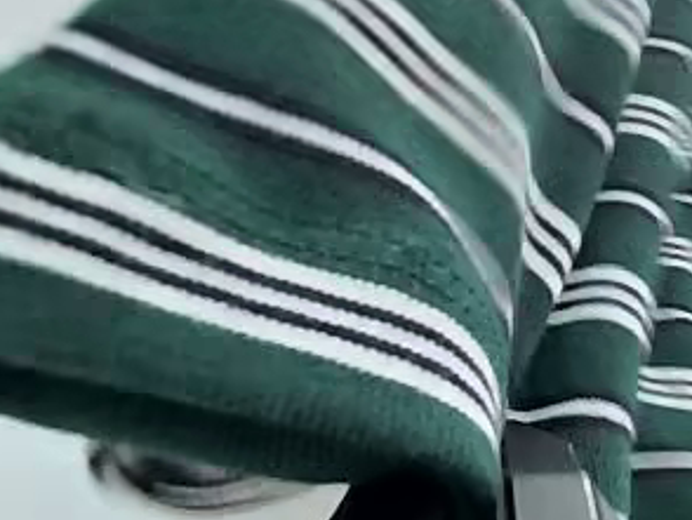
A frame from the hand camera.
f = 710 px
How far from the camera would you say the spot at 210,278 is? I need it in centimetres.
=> 8.2
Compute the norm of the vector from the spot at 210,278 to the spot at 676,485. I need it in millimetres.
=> 93
